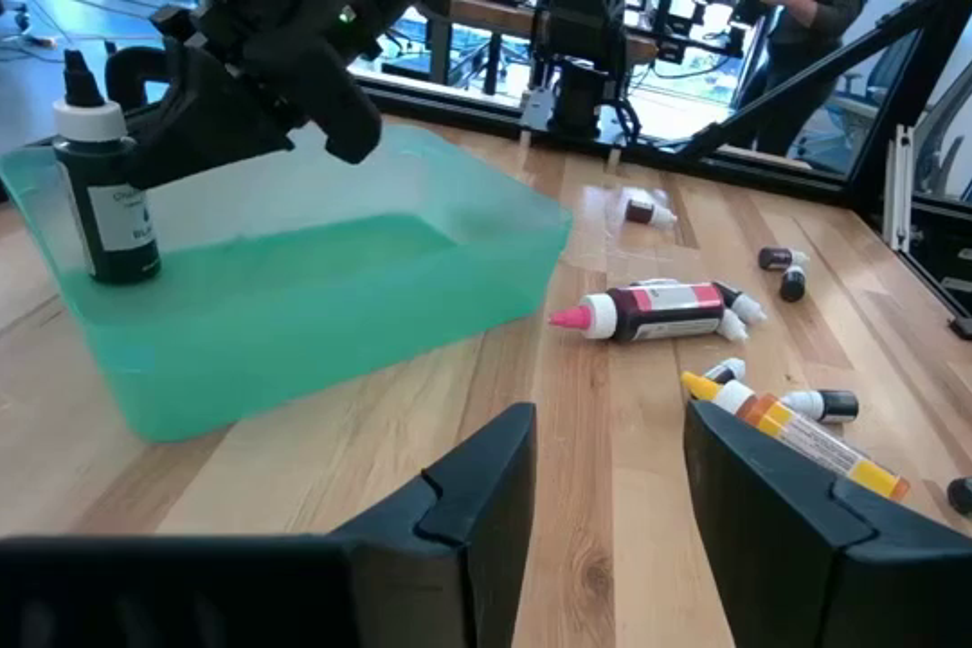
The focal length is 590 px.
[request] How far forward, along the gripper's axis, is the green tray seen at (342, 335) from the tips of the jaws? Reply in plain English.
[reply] The along-axis distance from the fingertips to the green tray seen at (342, 335) works out to 16.2 centimeters.
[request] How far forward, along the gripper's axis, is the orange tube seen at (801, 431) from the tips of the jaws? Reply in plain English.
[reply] The along-axis distance from the fingertips to the orange tube seen at (801, 431) works out to 15.7 centimeters.
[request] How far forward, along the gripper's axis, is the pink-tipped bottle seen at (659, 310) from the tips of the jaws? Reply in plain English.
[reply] The along-axis distance from the fingertips to the pink-tipped bottle seen at (659, 310) works out to 25.7 centimeters.
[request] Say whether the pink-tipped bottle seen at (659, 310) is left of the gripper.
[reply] No
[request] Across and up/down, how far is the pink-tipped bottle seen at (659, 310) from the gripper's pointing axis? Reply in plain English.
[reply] The alignment correction needed for the pink-tipped bottle seen at (659, 310) in gripper coordinates is 5.1 centimeters right and 6.0 centimeters down.
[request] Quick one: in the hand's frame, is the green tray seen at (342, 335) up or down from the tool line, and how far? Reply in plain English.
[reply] The TCP, moving up or down in the tool frame to center on the green tray seen at (342, 335), needs to go 4.2 centimeters down.
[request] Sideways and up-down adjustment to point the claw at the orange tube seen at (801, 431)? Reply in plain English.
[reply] The horizontal and vertical correction to target the orange tube seen at (801, 431) is 10.8 centimeters right and 9.0 centimeters down.
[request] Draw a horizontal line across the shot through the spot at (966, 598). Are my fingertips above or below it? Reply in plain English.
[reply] In the shot, the fingertips are above the spot at (966, 598).
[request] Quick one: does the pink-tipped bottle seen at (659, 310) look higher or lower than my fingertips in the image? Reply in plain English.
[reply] In the image, the pink-tipped bottle seen at (659, 310) appears higher than the fingertips.
